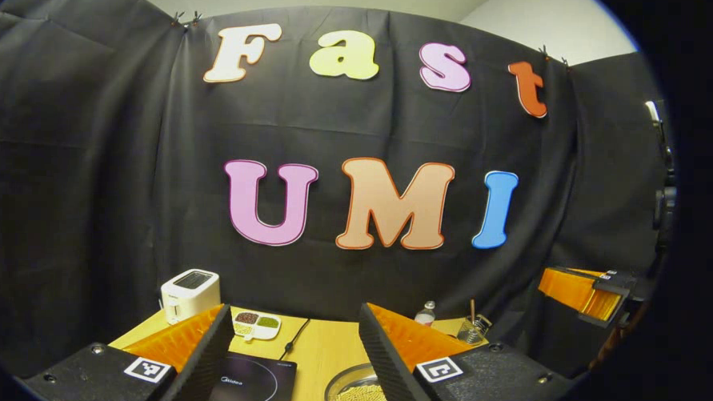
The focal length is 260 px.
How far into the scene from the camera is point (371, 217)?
764 mm

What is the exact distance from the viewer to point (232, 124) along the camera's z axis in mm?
714

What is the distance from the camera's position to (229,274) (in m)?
0.776

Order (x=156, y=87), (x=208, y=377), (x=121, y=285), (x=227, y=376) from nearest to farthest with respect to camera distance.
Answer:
1. (x=208, y=377)
2. (x=227, y=376)
3. (x=121, y=285)
4. (x=156, y=87)

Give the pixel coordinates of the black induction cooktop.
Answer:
[250, 398]

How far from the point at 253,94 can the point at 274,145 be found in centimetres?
21.3

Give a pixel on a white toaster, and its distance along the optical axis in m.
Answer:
(191,294), 0.558 m

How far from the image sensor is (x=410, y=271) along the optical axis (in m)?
0.798

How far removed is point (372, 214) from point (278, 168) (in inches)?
12.74

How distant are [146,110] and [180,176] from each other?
334mm

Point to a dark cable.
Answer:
[290, 343]

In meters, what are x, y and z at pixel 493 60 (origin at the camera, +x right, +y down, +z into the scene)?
(0.547, -0.556, 0.709)

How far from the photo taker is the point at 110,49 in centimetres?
38.5

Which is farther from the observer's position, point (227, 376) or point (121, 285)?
point (121, 285)

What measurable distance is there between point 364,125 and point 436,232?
0.429m

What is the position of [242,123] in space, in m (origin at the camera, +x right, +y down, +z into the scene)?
(-0.349, -0.278, 0.714)

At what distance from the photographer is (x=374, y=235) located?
2.527ft

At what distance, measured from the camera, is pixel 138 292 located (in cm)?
66.0

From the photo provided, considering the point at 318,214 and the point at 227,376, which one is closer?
the point at 227,376

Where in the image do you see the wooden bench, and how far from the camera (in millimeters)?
[319,372], 523 millimeters

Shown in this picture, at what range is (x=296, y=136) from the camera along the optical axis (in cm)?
72.3

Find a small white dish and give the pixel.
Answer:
[255,323]
